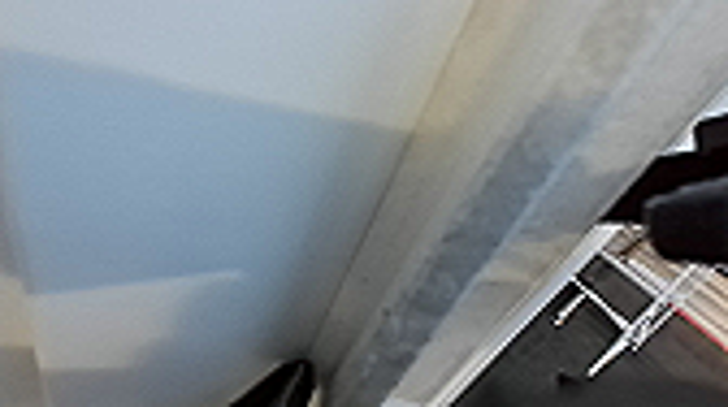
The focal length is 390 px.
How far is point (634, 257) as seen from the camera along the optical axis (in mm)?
1678

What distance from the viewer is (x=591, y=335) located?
1.73m

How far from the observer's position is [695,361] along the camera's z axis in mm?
1839

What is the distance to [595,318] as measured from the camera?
1842 millimetres

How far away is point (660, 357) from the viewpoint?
1.79 metres
